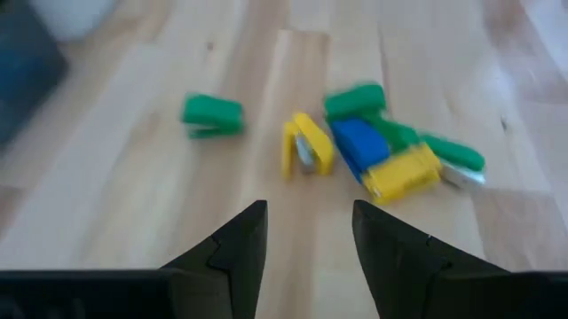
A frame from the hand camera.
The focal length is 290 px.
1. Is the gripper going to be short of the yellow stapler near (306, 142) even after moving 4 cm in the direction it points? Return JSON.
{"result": true}
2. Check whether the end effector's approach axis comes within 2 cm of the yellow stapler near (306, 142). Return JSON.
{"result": true}
